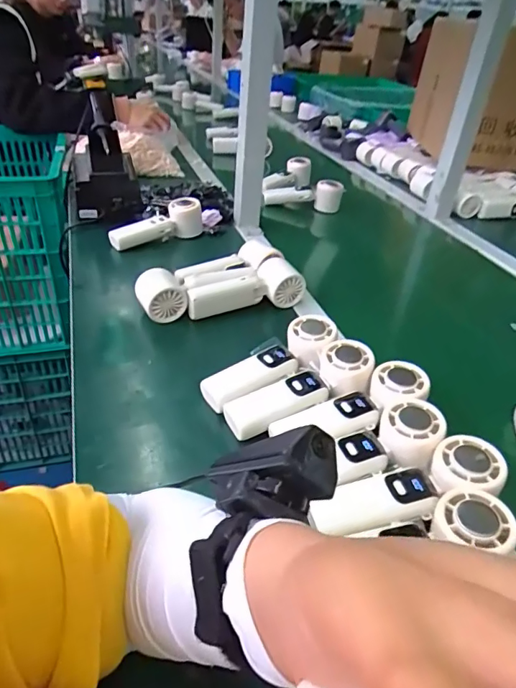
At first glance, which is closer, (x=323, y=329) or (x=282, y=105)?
(x=323, y=329)

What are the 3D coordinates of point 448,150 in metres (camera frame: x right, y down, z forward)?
(0.384, -0.390, 0.943)

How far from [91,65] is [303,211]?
1.30m

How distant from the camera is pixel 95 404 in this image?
49.4 cm

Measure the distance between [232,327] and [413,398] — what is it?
28.1 cm

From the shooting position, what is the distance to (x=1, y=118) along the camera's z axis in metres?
1.22

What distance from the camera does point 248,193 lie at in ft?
2.95

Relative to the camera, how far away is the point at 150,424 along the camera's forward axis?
47.2cm

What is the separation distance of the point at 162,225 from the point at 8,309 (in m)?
0.47

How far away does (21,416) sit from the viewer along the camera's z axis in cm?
123.2

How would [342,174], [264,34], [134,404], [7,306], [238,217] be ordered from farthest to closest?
[342,174] → [7,306] → [238,217] → [264,34] → [134,404]

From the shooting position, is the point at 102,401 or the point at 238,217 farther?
the point at 238,217

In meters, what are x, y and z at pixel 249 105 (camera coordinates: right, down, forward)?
(-0.014, -0.371, 0.727)

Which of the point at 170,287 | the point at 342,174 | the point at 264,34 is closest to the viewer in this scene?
the point at 170,287

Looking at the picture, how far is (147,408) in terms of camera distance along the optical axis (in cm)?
49.1

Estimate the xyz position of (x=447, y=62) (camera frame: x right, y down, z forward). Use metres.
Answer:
(0.466, -0.693, 1.153)

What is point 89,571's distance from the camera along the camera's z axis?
0.23 meters

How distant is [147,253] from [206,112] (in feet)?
4.21

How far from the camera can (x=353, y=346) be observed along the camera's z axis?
51.0cm

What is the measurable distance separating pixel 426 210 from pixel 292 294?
1.770 ft

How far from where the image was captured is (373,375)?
0.48m

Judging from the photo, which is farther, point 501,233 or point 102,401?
point 501,233

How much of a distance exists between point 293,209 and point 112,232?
0.43m
